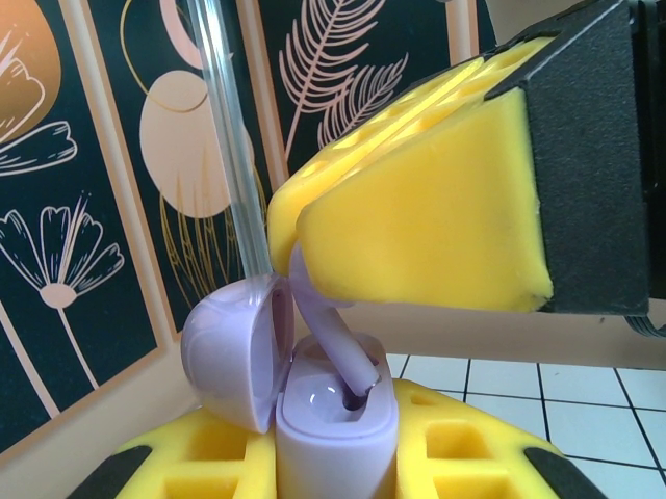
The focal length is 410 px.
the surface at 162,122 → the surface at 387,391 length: 67.8 cm
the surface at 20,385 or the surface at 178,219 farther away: The surface at 178,219
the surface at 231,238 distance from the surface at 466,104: 76.8 cm
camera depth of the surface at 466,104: 6.6 cm
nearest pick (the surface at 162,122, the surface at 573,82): The surface at 573,82
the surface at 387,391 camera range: 7.7 cm
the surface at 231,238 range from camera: 80.3 cm
